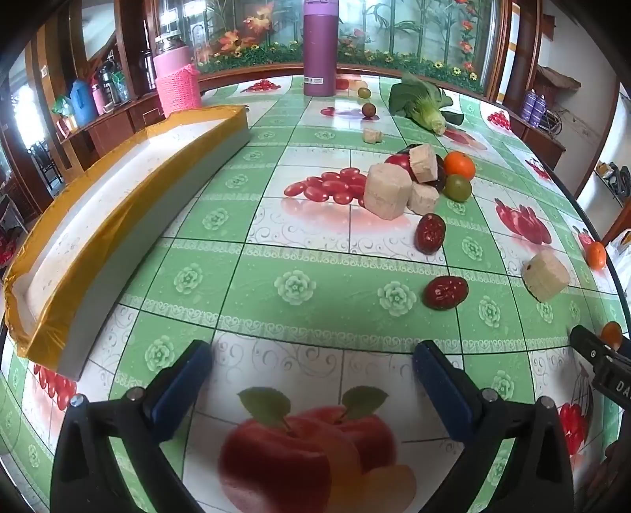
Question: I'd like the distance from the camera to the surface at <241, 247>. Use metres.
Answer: 0.151

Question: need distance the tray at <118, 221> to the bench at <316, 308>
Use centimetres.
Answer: 12.7

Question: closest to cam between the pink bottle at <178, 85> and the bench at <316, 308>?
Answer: bench

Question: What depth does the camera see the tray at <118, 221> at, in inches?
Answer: 4.2

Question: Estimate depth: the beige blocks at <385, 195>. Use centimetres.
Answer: 14.8

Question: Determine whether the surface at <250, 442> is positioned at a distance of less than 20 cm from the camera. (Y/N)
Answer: Y.

